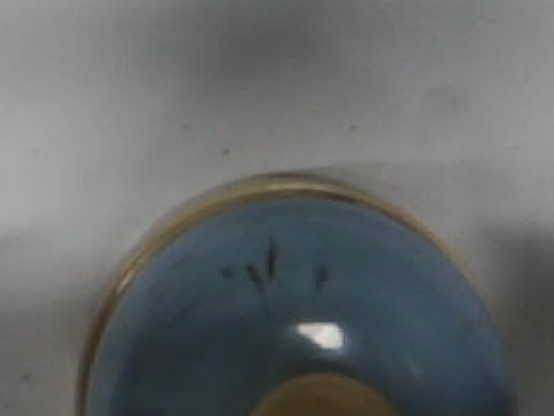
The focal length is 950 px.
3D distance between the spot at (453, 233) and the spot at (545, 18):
0.038 metres.
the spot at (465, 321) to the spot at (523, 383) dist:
0.037 metres.
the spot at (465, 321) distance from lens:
0.125 metres.
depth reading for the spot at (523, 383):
0.157 metres.
